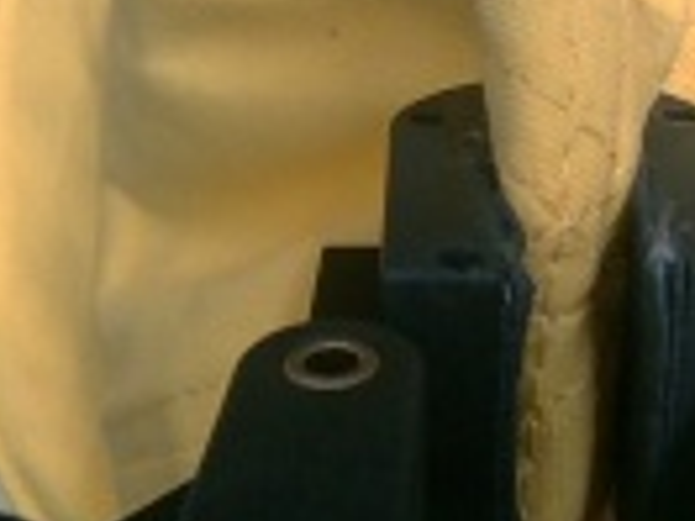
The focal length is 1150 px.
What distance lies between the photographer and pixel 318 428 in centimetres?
6.9

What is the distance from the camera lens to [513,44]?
89 millimetres

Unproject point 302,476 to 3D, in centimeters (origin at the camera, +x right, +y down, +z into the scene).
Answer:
(-0.2, 1.2, 6.5)

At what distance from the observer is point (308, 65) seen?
0.139 metres

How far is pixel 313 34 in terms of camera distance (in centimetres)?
13.6

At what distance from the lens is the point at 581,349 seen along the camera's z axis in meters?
0.091

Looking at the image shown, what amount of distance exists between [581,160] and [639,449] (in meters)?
0.023

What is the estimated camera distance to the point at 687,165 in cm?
9.3

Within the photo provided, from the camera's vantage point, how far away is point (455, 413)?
0.271 feet

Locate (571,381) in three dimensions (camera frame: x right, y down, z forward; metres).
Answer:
(0.018, 0.009, 0.091)

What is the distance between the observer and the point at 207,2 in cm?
14.0

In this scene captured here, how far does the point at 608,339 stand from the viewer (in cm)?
9.1

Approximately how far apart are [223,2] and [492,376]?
0.074 m

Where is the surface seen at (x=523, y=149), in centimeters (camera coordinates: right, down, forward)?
(1.4, -0.9, 9.0)
